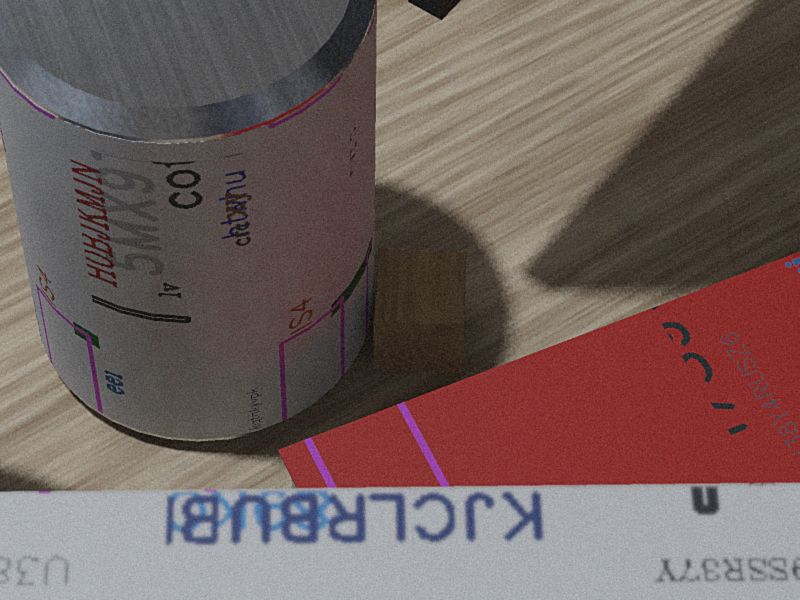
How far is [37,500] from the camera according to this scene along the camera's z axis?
268 mm

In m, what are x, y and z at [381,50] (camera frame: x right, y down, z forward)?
(-0.004, -0.060, 0.579)

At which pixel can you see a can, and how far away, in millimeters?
(194, 201), 442 millimeters

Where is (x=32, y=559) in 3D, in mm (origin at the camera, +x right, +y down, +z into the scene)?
(-40, 28, 264)

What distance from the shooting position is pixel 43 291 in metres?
0.493

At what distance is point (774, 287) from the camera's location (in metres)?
0.512

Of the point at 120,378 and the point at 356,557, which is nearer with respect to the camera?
the point at 356,557

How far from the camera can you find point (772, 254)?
54.6cm

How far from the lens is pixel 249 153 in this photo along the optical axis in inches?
17.12

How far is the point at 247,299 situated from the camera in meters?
0.471

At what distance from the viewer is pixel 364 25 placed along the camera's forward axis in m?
0.442

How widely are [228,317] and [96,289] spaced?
0.086ft

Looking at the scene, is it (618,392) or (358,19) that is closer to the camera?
(358,19)

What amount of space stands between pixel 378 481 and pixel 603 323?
7.7 cm

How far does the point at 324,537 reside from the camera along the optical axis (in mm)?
266

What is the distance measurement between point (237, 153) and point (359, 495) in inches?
6.82

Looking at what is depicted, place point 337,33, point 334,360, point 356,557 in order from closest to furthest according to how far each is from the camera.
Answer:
point 356,557, point 337,33, point 334,360

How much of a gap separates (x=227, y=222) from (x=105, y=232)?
2.4 cm
